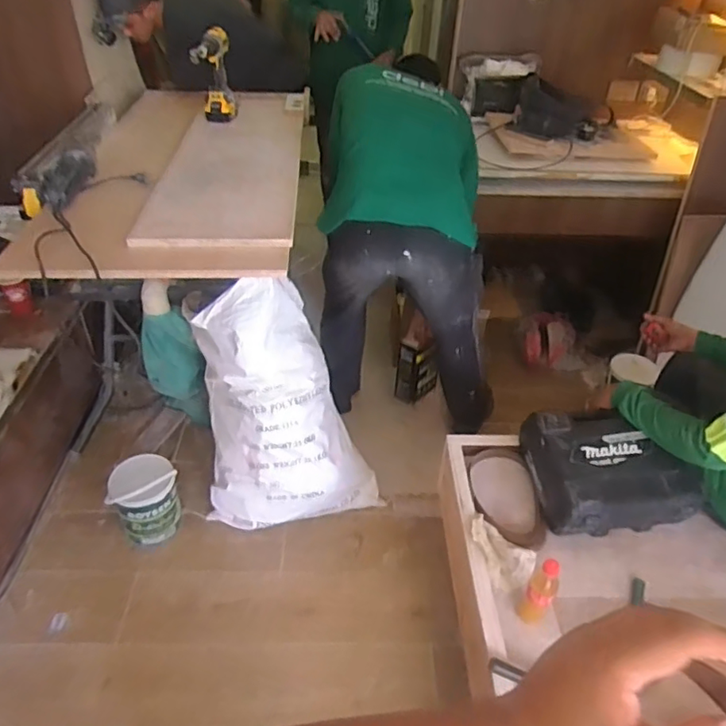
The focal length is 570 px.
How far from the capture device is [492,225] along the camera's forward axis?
1.933m

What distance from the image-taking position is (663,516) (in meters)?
1.260

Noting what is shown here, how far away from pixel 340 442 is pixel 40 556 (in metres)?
0.912

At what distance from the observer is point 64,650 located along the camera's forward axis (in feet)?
4.559

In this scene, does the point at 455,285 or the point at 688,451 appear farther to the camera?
the point at 455,285

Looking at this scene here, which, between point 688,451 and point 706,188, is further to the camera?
point 706,188

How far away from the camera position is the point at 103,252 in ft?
3.939

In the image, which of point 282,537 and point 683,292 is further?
point 683,292

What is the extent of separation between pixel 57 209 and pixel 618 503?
1.437 metres

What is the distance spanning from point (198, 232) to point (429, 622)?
44.64 inches

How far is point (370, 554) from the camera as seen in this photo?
1.605m

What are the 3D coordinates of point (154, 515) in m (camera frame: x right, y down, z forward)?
(-0.572, 0.417, 1.552)

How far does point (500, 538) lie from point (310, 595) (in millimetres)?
583

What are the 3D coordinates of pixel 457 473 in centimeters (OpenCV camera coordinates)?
(22.8, 26.6, 137.1)

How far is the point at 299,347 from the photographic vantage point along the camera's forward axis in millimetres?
1479

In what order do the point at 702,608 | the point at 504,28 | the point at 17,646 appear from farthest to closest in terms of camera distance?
the point at 504,28, the point at 17,646, the point at 702,608

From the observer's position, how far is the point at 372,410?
2022mm

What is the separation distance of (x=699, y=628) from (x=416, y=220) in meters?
1.095

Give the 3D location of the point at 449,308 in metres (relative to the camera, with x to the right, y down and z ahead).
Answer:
(0.222, -0.140, 1.458)

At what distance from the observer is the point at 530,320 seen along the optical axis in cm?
224.7

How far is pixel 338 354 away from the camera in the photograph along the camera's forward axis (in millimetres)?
1705

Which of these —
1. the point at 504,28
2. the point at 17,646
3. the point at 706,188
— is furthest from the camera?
the point at 504,28

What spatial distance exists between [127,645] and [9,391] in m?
0.731
